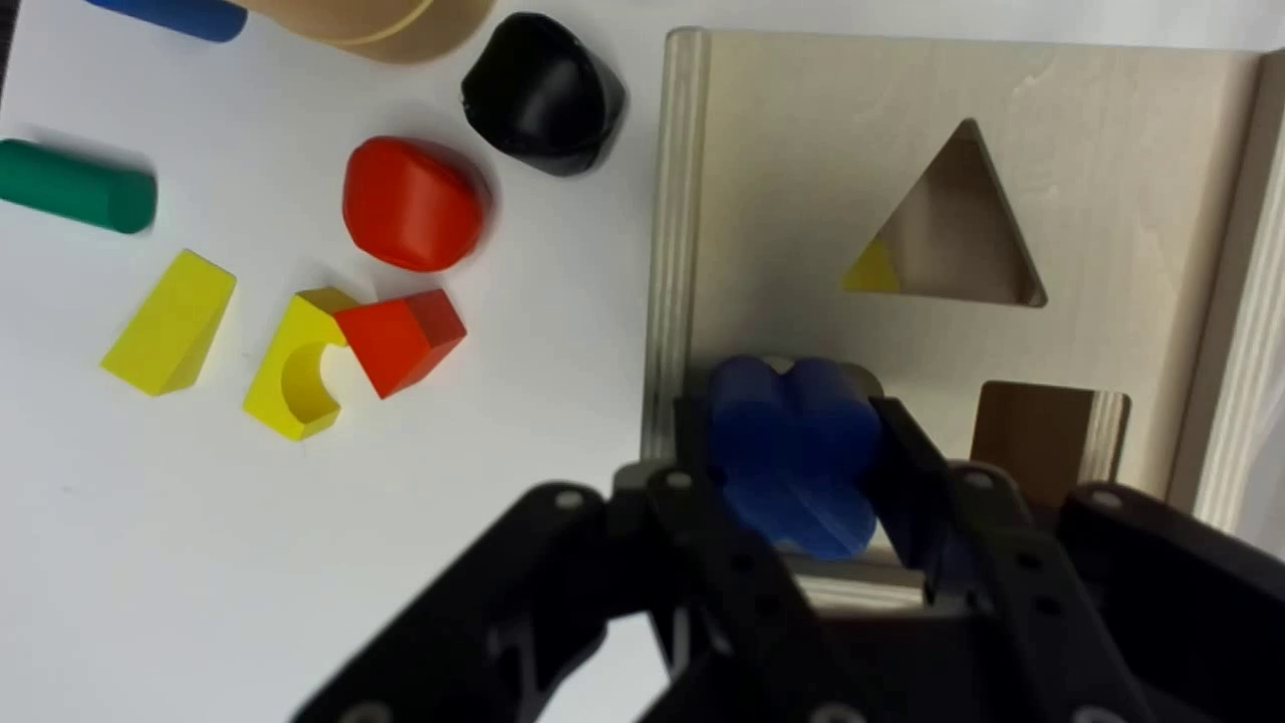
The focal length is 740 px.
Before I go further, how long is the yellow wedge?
Around 6.5 centimeters
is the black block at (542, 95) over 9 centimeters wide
No
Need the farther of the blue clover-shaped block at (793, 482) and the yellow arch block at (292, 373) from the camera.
The yellow arch block
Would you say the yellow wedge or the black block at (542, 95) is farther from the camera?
The yellow wedge
